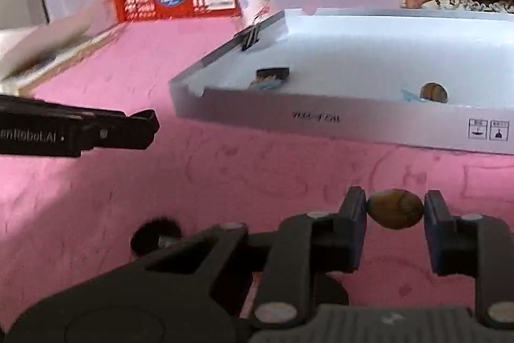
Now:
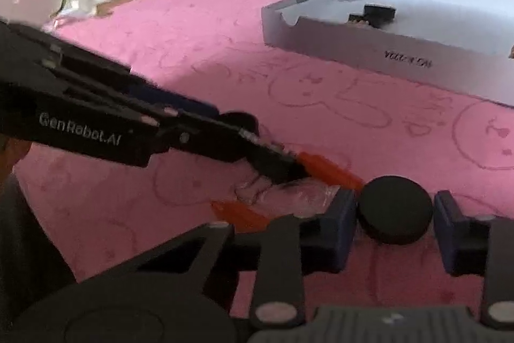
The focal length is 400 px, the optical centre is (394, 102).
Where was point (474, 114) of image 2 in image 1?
[390, 164]
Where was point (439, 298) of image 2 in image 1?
out of view
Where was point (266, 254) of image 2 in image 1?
on the gripper
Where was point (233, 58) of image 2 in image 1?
hidden
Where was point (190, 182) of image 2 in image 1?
hidden
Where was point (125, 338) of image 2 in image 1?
on the gripper
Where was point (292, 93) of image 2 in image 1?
[209, 171]
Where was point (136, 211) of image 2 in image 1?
hidden
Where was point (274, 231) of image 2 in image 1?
on the gripper
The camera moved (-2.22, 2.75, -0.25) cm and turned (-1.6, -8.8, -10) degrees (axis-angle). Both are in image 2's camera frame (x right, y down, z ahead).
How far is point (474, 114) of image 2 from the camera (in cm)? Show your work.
In image 1: (390, 164)
Lens distortion: small
With the camera's turn undone = (390, 164) rotated by (1.6, 8.8, 10) degrees = (442, 157)
Parallax in y = 157 − 114 = 43 px
Pixels from centre = 157 − 102 = 55 px
Depth = (focal length × move down − pixels from centre × move ahead) / parallax = (400 × 2.75 − 55 × (-0.25)) / 43 = (1100 − (-13.75)) / 43 = 1113.75 / 43 = 25.9 cm
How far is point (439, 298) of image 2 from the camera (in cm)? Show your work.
In image 1: out of view, so can't triangulate
Depth by eye ≈ 14.1 cm
